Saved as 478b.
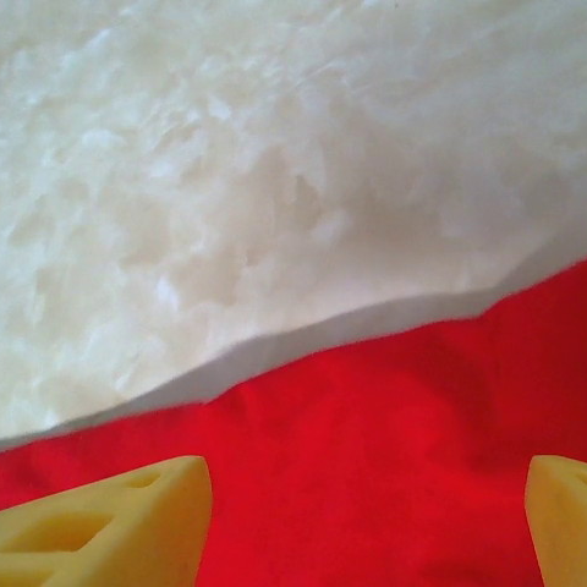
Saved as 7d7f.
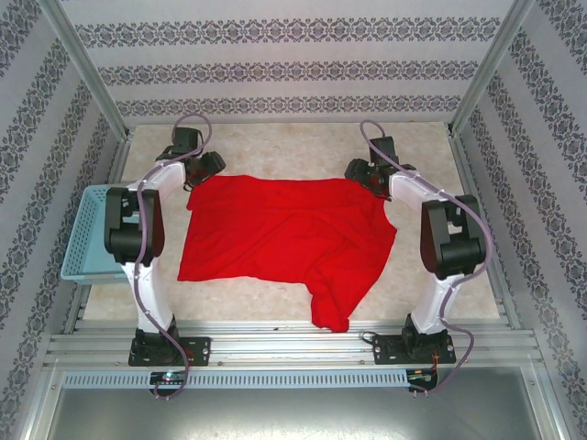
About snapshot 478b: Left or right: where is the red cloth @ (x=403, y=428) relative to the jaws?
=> right
